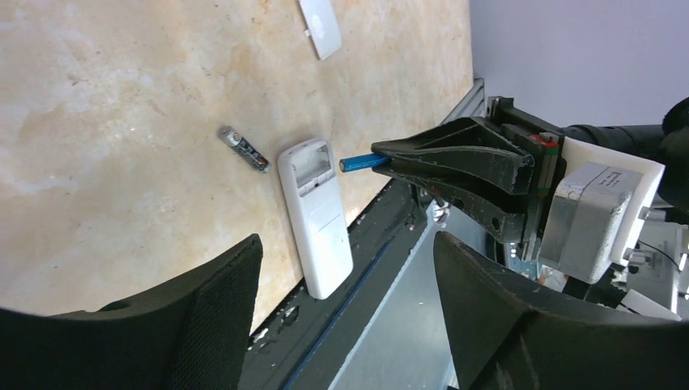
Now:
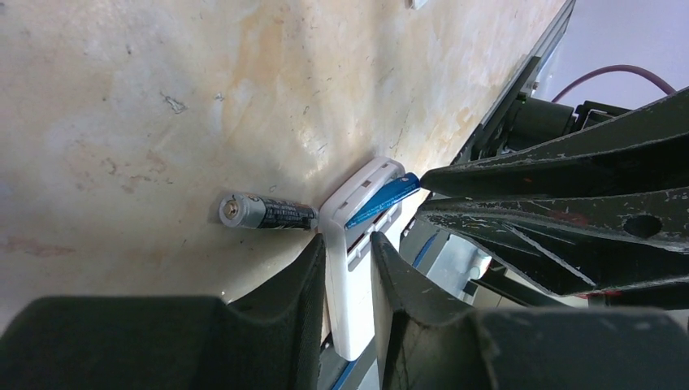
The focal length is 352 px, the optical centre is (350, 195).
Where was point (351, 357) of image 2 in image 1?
[318, 291]
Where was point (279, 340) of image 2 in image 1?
on the gripper
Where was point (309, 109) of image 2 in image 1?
[266, 94]
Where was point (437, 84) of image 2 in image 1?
[354, 111]
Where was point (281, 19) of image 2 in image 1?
[248, 50]
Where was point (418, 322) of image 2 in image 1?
on the gripper
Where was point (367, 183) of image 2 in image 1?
[306, 145]
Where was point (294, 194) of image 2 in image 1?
[262, 139]
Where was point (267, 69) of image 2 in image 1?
[243, 69]
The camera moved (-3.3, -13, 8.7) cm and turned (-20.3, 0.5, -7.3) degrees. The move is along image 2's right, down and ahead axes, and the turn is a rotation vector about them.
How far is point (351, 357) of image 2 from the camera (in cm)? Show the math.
In image 1: (318, 291)
Lens distortion: small
Corrected for the turn = (318, 291) rotated by (20.3, -0.5, 7.3) degrees = (312, 159)
Parallax in y = 159 - 357 = -198 px
Pixels from centre = 159 - 195 = -36 px
Depth = (focal length × move down - pixels from centre × move ahead) / parallax = (352 × (-13) - (-36) × 8.7) / (-198) = (-4576 - (-313.2)) / (-198) = -4262.8 / (-198) = 21.5 cm
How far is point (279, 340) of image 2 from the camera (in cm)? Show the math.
In image 1: it moves with the camera, so can't triangulate
Depth ≈ 4.8 cm
